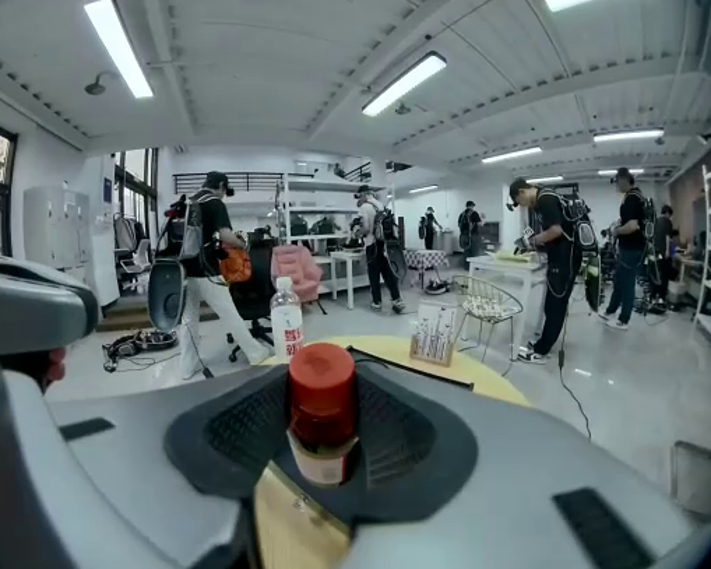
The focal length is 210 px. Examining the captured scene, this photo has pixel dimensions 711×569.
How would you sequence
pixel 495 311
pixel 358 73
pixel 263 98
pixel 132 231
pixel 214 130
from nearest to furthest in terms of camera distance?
pixel 495 311 → pixel 358 73 → pixel 263 98 → pixel 214 130 → pixel 132 231

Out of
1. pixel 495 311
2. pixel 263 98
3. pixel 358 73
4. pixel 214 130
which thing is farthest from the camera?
pixel 214 130

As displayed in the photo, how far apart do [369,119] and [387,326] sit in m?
3.119

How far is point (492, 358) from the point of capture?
5.430 ft

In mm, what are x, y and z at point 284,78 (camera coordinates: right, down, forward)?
(-741, -2338, 1681)

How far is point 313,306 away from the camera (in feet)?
9.488

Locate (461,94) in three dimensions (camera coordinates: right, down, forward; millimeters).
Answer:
(1513, -2457, 2077)

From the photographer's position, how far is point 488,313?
136.0 cm

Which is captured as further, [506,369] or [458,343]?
[458,343]

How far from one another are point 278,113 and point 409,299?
3427 mm

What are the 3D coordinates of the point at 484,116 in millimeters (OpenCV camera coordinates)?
(1974, -2369, 2361)

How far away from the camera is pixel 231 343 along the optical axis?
1.904 meters

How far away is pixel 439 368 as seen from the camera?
1.540ft

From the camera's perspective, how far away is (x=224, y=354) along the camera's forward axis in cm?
171.2

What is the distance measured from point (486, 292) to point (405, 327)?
0.964 meters

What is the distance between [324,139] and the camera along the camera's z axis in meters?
3.259

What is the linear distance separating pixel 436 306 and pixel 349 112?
132.54 inches

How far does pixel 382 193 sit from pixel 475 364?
3875 mm

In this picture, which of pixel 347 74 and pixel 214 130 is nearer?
pixel 347 74

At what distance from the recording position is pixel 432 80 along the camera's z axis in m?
1.852

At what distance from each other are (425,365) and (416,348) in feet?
0.150

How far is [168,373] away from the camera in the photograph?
1.273 m
